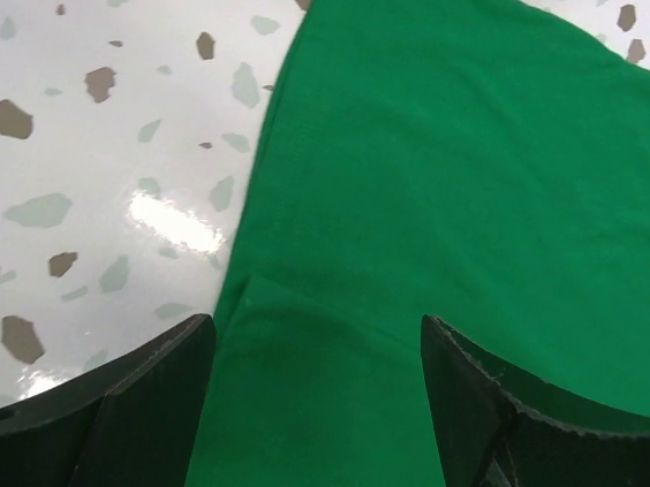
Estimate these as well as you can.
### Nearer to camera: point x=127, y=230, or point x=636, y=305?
Point x=127, y=230.

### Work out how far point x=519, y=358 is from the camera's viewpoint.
8.7 inches.

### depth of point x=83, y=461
2.9 inches.

